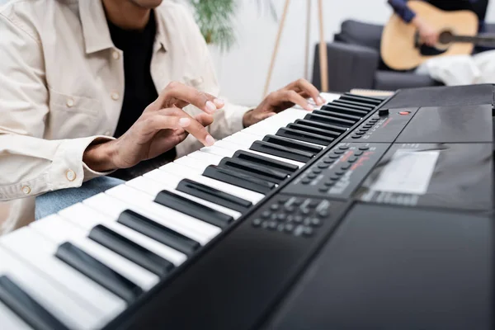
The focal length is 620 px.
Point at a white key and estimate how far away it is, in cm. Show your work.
Location: (143, 209)
Opposite edges: (82, 201), (209, 239)
Apparent size = sqrt((209 - 82)^2 + (239 - 201)^2) = 133 px
Real size ≈ 12.9 cm
Distance from the camera = focal length * real size / apparent size = 620 * 12.9 / 133 = 60.1 cm
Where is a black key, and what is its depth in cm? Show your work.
Location: (98, 272)
Opposite edges: (58, 247), (138, 296)
Apparent size = sqrt((138 - 58)^2 + (296 - 247)^2) = 94 px
Real size ≈ 7.8 cm
Distance from the camera = focal length * real size / apparent size = 620 * 7.8 / 94 = 51.4 cm
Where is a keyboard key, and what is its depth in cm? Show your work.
Location: (94, 250)
Opposite edges: (35, 222), (155, 283)
Apparent size = sqrt((155 - 35)^2 + (283 - 222)^2) = 135 px
Real size ≈ 11.9 cm
Distance from the camera = focal length * real size / apparent size = 620 * 11.9 / 135 = 54.7 cm
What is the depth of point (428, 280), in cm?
46.4
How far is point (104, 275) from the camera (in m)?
0.515
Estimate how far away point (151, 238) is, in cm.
56.2
